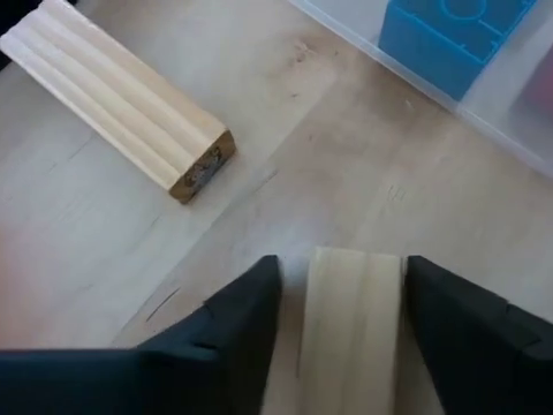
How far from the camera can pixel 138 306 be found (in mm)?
105

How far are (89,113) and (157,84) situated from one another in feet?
0.064

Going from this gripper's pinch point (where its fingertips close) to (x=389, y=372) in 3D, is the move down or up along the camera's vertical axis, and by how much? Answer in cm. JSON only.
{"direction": "down", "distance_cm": 1.8}

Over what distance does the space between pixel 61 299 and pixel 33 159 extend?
0.042 meters

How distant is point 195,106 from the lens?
10.1cm

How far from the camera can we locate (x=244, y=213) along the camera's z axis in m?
0.108

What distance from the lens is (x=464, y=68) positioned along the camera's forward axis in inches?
4.00

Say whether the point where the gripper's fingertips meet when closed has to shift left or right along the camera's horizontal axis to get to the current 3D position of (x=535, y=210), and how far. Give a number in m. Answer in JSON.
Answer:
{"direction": "right", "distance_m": 0.057}

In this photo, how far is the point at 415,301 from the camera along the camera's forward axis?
0.094 meters

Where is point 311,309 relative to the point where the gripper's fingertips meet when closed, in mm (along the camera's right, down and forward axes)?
(-11, 4, -21)

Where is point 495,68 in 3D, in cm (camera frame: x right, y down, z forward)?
(7.0, -4.4, 11.3)

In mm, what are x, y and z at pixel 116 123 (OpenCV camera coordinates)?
(-42, -22, 101)

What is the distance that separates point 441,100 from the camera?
0.112m

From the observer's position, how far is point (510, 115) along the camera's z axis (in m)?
0.109

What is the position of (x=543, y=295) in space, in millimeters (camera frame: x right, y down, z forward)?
(75, 25, 98)

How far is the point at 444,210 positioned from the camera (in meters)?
0.105

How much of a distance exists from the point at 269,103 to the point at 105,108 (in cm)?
4.5

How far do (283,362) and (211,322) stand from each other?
36mm

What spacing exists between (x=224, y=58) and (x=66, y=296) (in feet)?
0.274

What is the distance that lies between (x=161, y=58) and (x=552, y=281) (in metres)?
0.134

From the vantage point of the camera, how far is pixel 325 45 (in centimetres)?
11.8

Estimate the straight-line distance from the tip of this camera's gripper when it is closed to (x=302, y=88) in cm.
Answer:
5.8
